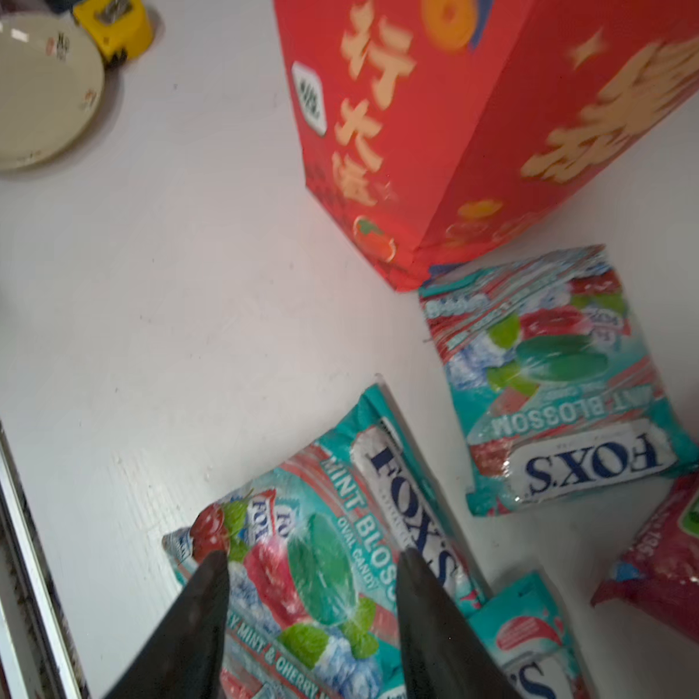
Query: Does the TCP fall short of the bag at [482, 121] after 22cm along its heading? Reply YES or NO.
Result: NO
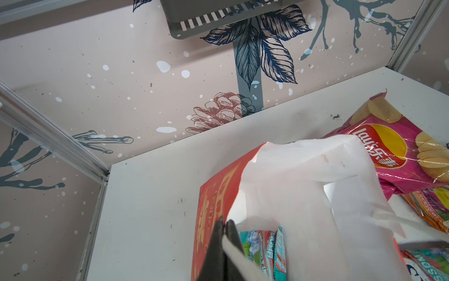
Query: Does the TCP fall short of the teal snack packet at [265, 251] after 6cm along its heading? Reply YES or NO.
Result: YES
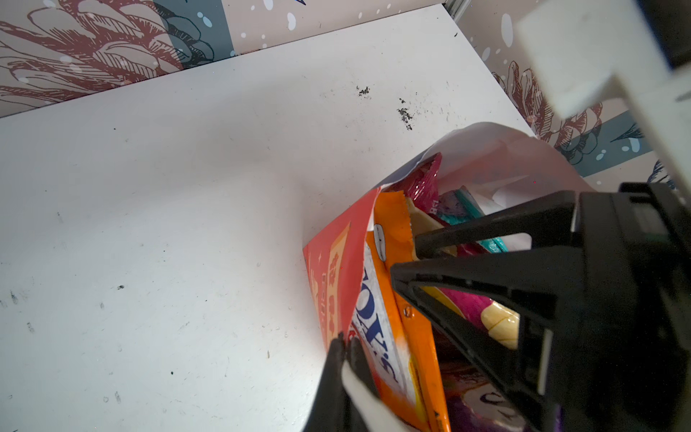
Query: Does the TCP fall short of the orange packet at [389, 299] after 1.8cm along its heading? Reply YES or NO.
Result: YES
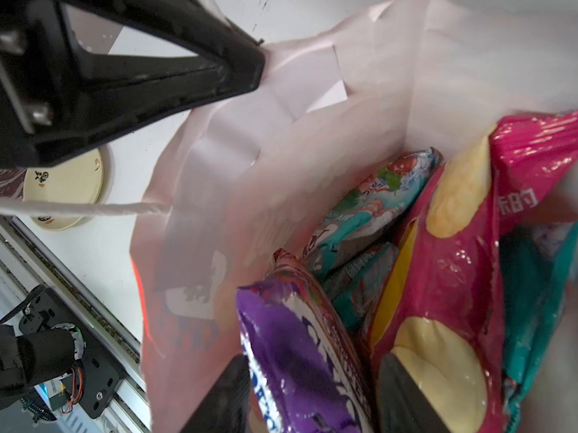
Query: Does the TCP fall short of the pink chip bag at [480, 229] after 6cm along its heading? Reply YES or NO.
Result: NO
